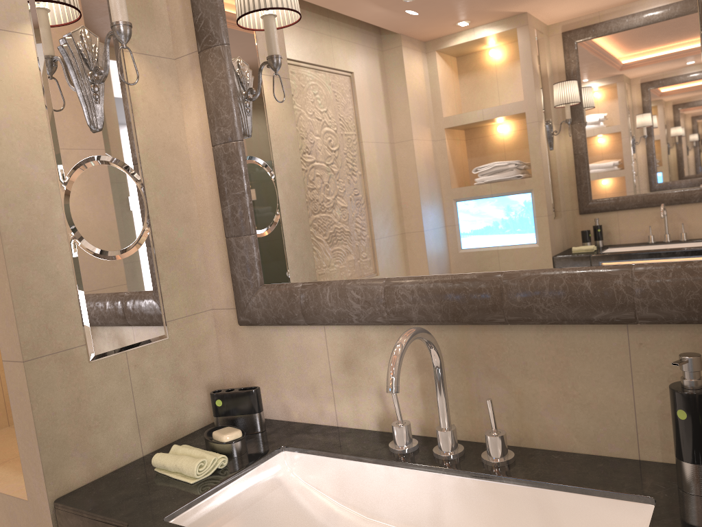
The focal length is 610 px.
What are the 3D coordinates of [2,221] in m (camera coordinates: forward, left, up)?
(1.16, 0.66, 0.08)

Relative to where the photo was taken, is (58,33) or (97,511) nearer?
(97,511)

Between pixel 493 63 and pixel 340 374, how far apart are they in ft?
2.41

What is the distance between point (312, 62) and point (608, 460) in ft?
3.14

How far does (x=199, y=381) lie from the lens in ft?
5.02

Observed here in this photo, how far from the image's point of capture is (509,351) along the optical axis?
1.15 metres

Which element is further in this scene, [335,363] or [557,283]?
[335,363]

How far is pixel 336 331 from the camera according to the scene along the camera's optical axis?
1.37 metres

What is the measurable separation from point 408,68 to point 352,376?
0.67 m

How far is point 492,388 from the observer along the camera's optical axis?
118cm

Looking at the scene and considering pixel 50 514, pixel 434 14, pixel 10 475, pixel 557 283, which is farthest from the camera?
pixel 10 475

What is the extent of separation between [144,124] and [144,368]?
0.57m

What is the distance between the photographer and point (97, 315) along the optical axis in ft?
4.28

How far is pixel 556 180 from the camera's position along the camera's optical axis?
1042 mm

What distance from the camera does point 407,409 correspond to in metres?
1.30

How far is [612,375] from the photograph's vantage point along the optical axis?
106 cm

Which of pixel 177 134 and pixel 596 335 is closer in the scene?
pixel 596 335

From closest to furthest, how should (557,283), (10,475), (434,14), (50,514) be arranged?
(557,283)
(434,14)
(50,514)
(10,475)

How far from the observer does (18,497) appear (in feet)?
4.15

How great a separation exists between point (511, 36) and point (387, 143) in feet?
0.99

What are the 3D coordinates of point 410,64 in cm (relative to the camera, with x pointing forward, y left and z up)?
(116, -11, 38)

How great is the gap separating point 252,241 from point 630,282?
82cm

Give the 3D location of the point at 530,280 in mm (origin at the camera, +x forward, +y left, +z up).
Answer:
(1077, -318, -31)
